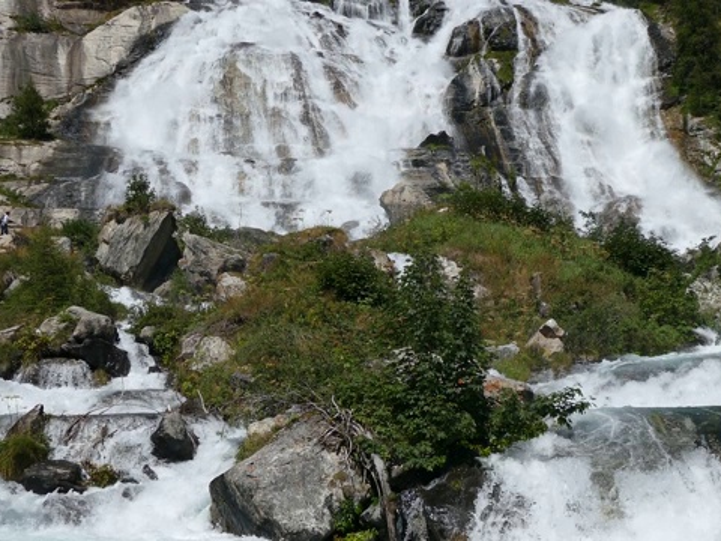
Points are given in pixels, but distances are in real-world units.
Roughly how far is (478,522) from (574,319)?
25.0 ft

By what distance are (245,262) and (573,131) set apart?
16505 mm

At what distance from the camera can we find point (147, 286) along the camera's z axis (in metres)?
21.1

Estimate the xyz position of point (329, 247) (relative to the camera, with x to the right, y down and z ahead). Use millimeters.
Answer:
(-754, -574, 21509)

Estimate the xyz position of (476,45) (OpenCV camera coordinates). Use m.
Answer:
(4.96, -9.57, 36.85)

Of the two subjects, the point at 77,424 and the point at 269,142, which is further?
the point at 269,142

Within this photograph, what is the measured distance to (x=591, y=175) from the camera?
30.2 m

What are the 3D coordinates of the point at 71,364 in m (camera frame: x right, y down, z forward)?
(-5.41, 1.76, 16.63)

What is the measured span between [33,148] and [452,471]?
2464 cm

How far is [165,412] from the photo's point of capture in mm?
14077

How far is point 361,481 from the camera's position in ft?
34.8

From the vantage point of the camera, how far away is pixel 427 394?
10.7 meters

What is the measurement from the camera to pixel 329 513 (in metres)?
10.3

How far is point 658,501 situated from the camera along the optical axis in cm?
1021

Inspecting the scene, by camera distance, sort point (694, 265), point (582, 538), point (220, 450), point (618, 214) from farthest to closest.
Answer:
point (618, 214) → point (694, 265) → point (220, 450) → point (582, 538)

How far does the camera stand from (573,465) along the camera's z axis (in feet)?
35.1

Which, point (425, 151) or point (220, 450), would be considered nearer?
point (220, 450)

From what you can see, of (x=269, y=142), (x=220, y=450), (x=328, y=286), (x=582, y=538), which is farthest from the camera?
(x=269, y=142)

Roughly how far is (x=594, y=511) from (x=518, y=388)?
102 inches

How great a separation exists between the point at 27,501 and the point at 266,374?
410cm

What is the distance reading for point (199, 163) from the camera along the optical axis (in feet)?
96.9

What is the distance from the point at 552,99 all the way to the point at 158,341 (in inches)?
834

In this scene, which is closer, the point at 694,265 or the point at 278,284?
the point at 278,284
